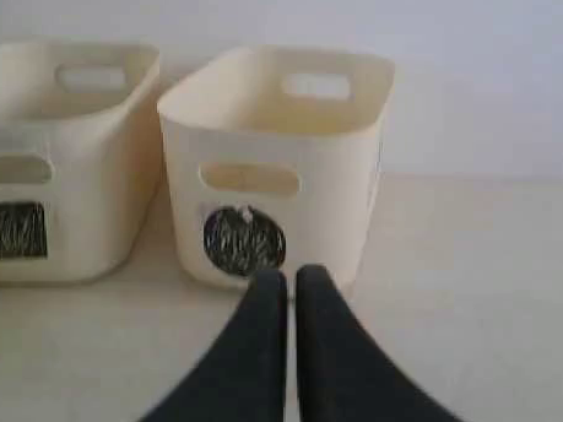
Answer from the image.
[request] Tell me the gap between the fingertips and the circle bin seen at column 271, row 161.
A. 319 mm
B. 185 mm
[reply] A
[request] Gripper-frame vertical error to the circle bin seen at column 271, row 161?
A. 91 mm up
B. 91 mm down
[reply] B
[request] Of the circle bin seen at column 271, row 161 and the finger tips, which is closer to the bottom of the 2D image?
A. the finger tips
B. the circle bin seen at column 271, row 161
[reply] A
